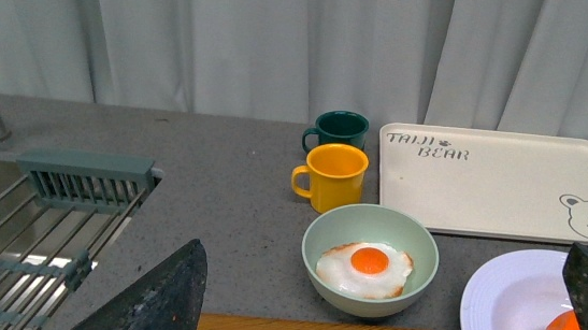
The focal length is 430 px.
- Determine the left-right offset of the plate seen at (516, 293) from the fingertips.
- 168 mm right.
- 500 mm forward along the gripper axis — would that still leave it short of the plate seen at (516, 293)?
- No.
